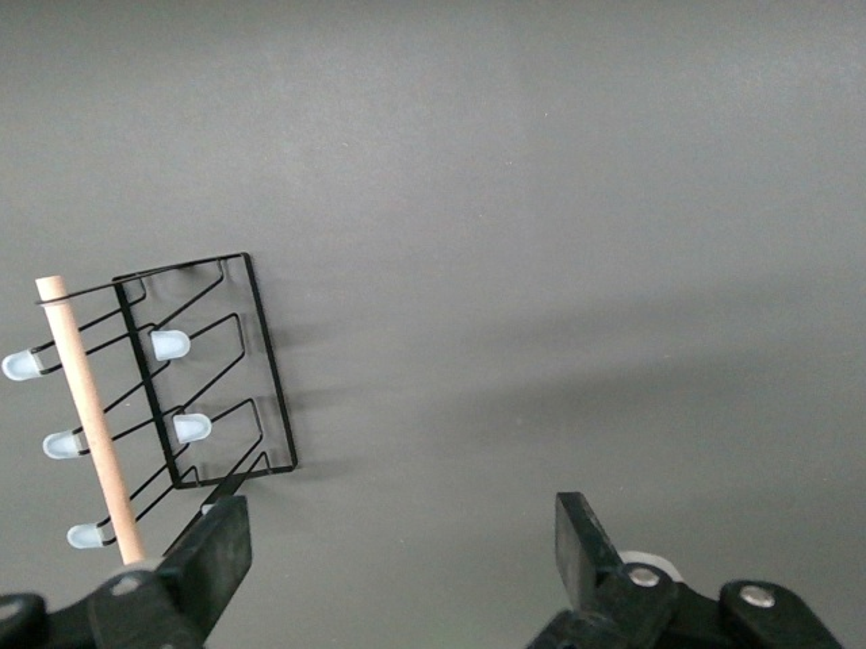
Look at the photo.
the bare light wooden rod handle relative to the jaws, all three axes please
A rough figure will do.
23 centimetres left, 6 centimetres up and 18 centimetres forward, relative to the hand.
